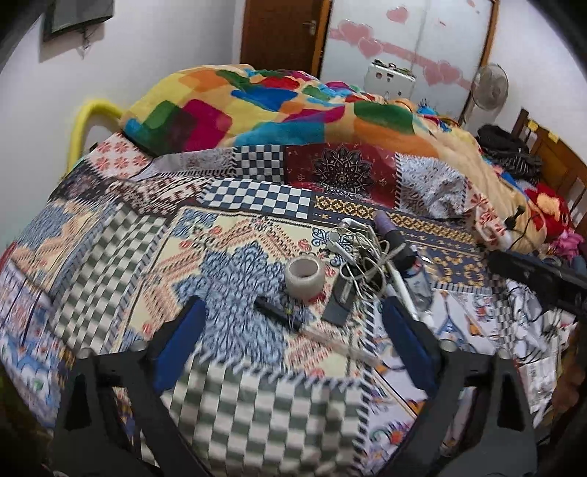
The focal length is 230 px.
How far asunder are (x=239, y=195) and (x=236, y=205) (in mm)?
20

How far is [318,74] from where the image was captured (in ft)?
5.123

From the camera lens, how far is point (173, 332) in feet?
0.242

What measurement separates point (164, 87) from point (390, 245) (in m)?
0.667

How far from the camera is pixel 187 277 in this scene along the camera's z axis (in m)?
0.211

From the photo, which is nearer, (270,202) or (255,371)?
(255,371)

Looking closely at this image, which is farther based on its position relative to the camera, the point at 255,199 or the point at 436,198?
the point at 436,198

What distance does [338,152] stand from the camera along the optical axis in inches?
14.87

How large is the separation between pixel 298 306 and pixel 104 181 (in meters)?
0.411

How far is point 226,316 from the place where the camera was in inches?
7.44

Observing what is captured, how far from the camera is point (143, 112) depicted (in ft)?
1.413

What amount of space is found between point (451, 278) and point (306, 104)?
49.5cm

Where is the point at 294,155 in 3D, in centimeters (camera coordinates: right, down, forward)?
(0.0, -14.5, 38.2)

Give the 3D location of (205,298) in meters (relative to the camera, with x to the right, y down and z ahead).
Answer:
(-0.085, 0.059, 0.198)

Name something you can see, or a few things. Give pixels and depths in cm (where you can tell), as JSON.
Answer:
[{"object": "door", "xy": [278, 29]}, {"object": "fan", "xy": [490, 87]}, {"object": "black pen", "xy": [277, 312], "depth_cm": 19.3}, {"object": "purple-capped tube", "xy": [388, 229], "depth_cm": 25.1}, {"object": "tape roll", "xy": [305, 275]}, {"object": "colourful blanket", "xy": [256, 106], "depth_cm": 46.2}]

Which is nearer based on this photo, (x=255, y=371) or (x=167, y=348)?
(x=167, y=348)

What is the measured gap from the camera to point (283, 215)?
27.8 centimetres

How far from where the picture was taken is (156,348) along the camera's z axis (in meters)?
0.063
